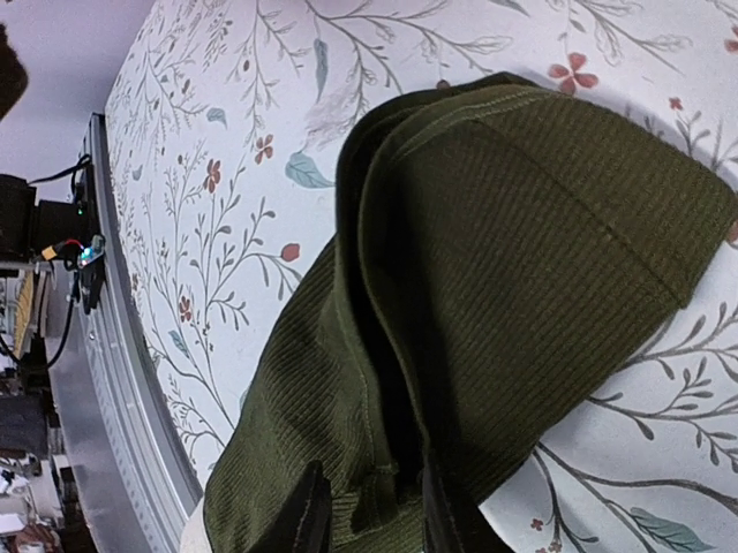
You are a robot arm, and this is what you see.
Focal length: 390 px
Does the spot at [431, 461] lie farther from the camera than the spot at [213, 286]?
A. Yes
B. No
B
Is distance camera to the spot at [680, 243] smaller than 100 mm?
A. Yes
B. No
A
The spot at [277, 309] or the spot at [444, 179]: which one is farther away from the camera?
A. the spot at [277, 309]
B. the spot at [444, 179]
A
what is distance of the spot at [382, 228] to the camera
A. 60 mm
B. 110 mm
B
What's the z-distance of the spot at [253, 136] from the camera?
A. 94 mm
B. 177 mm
B
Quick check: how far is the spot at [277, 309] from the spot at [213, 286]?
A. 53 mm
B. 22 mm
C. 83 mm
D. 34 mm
A
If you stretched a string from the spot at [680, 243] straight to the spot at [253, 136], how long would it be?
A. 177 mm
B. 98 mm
A
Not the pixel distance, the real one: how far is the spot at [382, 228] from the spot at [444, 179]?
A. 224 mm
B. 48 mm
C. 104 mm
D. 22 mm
D
